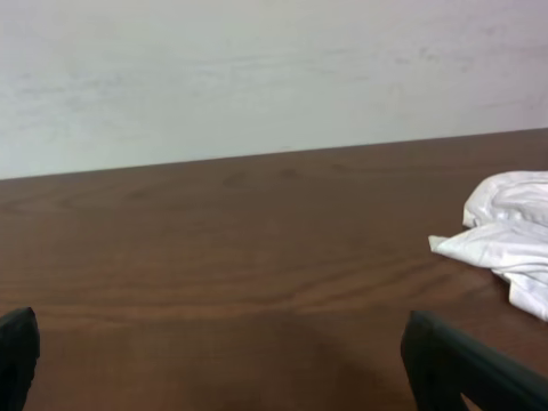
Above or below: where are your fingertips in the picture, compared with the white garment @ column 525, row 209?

Below.

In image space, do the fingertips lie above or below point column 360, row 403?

Above.

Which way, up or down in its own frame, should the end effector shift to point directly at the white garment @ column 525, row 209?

Down.

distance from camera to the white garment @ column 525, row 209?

About 37.0 centimetres.

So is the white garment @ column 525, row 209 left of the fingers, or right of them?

Right.

